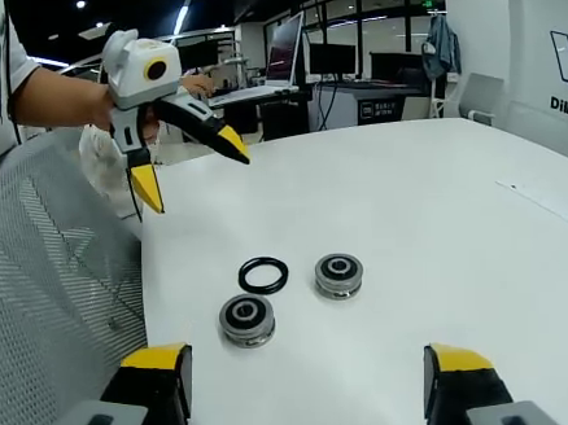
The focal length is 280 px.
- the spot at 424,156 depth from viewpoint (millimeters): 519
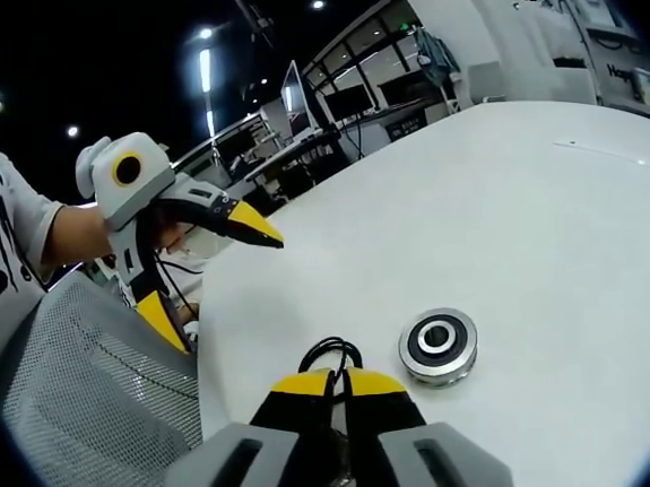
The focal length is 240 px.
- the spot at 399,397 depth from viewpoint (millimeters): 69
